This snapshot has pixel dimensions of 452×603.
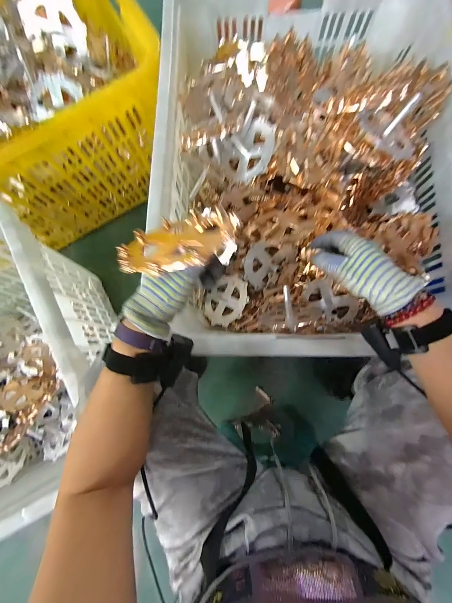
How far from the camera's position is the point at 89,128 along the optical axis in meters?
0.539

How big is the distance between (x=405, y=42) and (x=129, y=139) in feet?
2.265

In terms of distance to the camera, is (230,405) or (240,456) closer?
(240,456)

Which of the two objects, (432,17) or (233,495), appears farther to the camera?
(432,17)

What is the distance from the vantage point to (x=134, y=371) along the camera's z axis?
267 millimetres

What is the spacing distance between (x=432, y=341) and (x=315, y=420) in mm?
521

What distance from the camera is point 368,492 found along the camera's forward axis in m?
0.363

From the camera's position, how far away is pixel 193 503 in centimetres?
36.4

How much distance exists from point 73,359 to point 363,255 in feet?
1.547

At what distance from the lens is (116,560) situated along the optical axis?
202 millimetres

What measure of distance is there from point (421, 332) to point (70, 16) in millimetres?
941

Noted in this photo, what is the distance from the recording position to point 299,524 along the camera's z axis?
0.331 m

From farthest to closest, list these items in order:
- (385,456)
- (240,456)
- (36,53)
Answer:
1. (36,53)
2. (240,456)
3. (385,456)

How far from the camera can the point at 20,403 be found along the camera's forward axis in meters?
0.766

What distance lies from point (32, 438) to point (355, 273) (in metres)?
1.000

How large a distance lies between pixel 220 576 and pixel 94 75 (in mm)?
1036

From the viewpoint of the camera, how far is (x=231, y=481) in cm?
40.0

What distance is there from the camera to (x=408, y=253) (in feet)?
1.565

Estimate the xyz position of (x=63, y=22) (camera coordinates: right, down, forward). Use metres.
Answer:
(-0.375, -0.644, 0.548)

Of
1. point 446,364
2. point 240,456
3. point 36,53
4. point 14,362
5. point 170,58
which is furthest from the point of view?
point 14,362

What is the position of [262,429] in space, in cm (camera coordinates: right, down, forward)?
(11.0, 38.7, 71.8)

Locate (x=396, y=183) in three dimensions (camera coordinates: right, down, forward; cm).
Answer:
(35.4, -24.6, 49.4)

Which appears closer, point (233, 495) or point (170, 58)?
point (233, 495)
